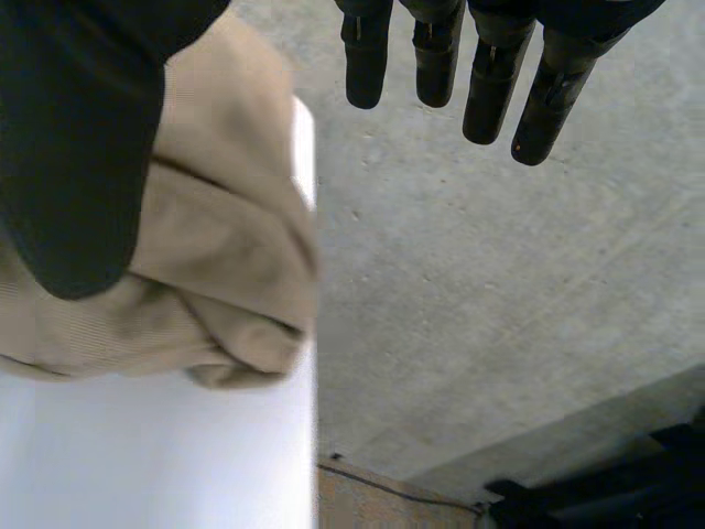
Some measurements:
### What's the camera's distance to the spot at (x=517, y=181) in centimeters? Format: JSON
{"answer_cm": 60.4}

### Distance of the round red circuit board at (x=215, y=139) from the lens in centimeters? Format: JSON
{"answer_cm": null}

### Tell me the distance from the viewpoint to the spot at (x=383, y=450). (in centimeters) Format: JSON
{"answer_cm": 100.4}

